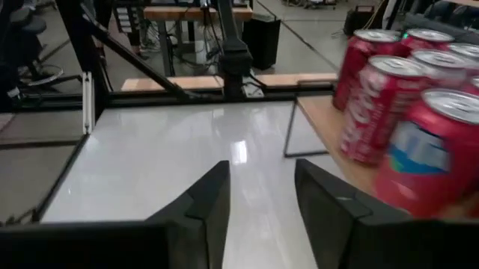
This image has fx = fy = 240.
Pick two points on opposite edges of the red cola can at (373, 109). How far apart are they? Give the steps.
Actual size ~ 13.0 cm
Opposite edges: (346, 155), (405, 59)
Apparent size = sqrt((405 - 346)**2 + (155 - 59)**2) = 113 px
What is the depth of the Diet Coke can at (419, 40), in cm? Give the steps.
Actual size ~ 7.5 cm
Opposite edges: (400, 44), (450, 35)
Apparent size = sqrt((450 - 400)**2 + (44 - 35)**2) = 51 px
Distance from the camera = focal length * actual size / apparent size = 240 * 7.5 / 51 = 35.3 cm
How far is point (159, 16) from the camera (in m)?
1.38
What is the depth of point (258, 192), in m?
0.46
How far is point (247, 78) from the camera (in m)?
0.73
